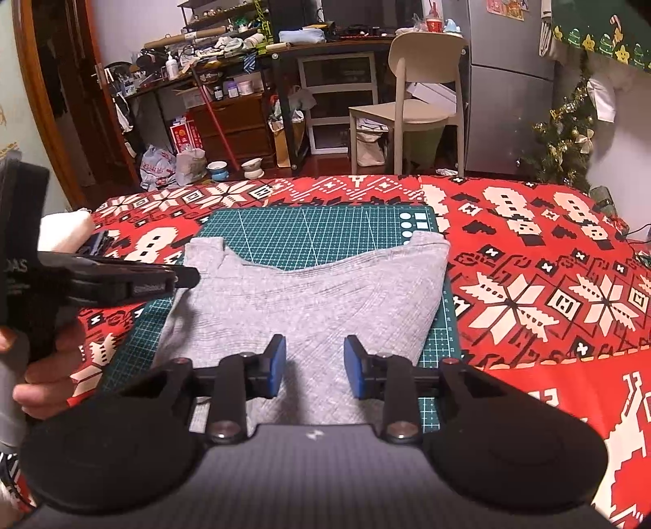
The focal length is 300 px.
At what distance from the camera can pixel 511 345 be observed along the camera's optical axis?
0.198 metres

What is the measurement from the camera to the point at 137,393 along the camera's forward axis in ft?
0.211

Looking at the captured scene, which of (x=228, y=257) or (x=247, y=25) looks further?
(x=247, y=25)

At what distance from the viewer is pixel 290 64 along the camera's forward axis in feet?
4.900

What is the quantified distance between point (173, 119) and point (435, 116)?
1.942 metres

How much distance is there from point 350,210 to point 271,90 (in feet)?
5.274

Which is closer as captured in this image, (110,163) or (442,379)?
(442,379)

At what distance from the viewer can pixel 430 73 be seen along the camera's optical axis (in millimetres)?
809

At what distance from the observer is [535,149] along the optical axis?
1.149 m

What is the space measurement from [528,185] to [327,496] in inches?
19.89

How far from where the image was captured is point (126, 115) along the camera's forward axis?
1.547 m

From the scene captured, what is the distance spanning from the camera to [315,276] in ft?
0.861

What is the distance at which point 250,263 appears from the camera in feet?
0.965

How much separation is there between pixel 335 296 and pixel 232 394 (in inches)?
6.71

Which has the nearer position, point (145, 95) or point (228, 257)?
point (228, 257)

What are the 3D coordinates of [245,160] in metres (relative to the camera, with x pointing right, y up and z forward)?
(-0.418, 0.661, 1.747)

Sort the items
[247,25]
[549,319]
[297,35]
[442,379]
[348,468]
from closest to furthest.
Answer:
1. [348,468]
2. [442,379]
3. [549,319]
4. [297,35]
5. [247,25]

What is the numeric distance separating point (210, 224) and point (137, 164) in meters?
1.914

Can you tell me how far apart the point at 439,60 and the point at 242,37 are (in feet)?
4.157

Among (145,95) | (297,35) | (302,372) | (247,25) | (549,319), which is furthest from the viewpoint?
(145,95)

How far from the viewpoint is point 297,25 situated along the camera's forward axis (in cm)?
117.6

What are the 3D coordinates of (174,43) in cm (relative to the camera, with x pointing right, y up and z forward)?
(-92.5, 149.0, 143.4)

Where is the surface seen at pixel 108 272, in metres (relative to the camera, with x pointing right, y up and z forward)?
(-0.118, -0.003, 0.144)
